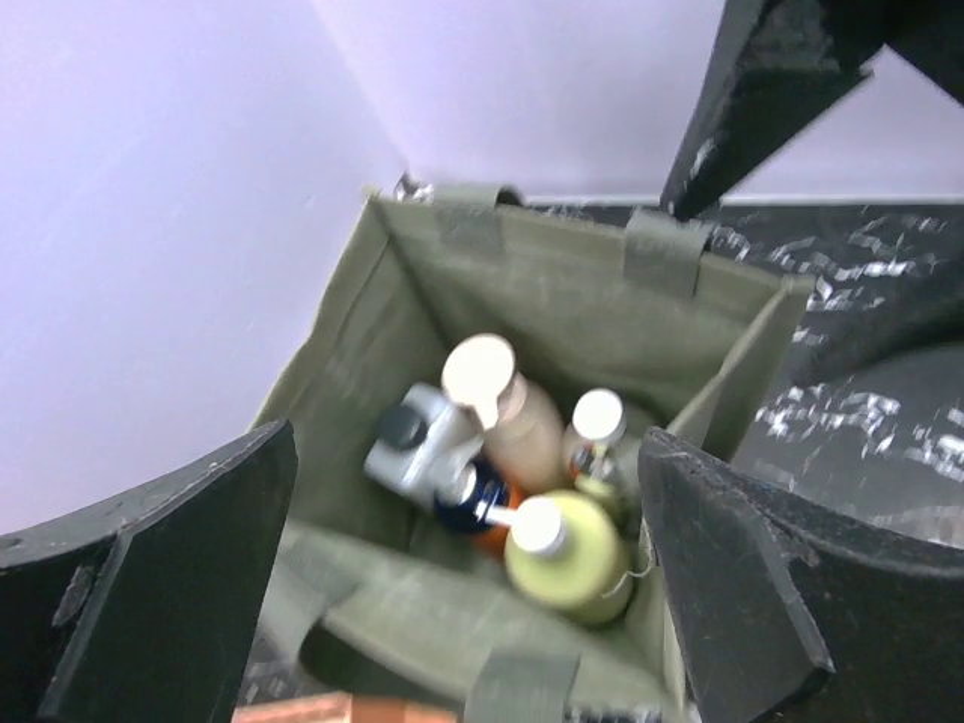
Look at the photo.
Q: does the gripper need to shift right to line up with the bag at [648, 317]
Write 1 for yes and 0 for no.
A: 1
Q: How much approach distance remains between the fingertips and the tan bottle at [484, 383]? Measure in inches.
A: 5.9 inches more.
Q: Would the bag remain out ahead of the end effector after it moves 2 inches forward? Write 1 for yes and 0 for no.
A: 1
